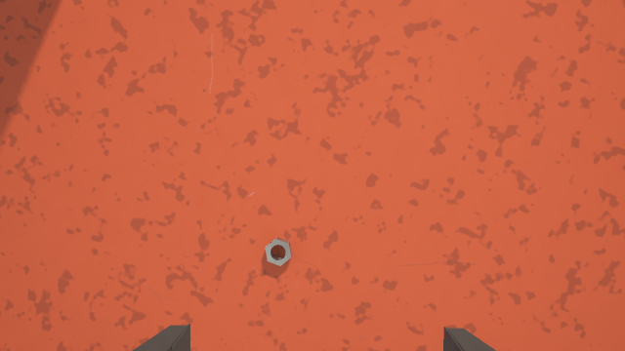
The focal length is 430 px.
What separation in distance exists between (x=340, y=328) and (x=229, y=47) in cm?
16.4

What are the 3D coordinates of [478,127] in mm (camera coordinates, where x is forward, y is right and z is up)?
(228, 88, 26)

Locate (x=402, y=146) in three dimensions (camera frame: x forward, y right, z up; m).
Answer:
(0.230, 0.048, 0.015)

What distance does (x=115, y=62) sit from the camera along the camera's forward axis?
23.6 cm

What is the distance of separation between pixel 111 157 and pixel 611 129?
0.268 metres

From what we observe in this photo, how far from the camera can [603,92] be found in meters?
0.225

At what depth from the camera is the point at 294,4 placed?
231 millimetres

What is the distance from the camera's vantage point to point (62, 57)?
23.7cm

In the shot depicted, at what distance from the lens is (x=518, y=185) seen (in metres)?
0.228

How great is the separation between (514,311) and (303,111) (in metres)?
0.156

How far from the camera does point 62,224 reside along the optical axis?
0.240 m

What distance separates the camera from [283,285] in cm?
23.5

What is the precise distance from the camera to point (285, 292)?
0.771 ft

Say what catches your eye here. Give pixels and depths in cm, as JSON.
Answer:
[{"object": "nut", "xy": [274, 258], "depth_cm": 22.9}]

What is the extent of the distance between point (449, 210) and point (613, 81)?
4.25 inches
